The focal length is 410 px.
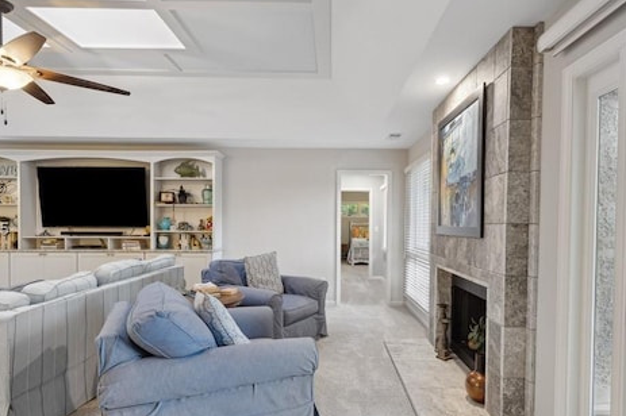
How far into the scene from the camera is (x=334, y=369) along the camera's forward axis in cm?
338

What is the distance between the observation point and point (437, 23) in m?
2.28

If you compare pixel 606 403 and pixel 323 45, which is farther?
pixel 323 45

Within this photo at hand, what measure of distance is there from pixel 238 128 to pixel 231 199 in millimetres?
1344

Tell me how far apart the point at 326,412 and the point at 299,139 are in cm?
384

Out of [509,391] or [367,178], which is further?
[367,178]

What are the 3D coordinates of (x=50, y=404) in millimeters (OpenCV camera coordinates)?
(-1544, 1169, 2433)

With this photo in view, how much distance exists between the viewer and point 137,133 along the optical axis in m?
5.54

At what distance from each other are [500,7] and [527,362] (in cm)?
193

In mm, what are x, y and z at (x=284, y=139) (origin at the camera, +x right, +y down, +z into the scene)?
(-371, -917, 5639)

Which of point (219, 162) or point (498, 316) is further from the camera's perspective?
point (219, 162)

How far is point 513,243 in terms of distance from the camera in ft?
7.36

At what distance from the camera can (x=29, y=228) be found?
604 centimetres

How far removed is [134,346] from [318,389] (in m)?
1.55

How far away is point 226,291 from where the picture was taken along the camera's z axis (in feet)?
11.0

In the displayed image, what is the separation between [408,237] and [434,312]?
2182 mm

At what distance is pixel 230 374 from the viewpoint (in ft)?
6.33

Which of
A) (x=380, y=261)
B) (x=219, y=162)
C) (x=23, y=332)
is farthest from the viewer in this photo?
(x=380, y=261)

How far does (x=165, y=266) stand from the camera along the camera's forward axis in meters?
4.30

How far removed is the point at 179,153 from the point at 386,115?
10.0 ft

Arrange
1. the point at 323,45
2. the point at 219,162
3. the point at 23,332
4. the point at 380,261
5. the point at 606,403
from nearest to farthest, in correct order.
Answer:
1. the point at 606,403
2. the point at 23,332
3. the point at 323,45
4. the point at 219,162
5. the point at 380,261

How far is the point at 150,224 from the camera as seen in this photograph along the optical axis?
236 inches

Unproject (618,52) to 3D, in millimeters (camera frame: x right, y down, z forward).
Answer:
(1246, -633, 1623)
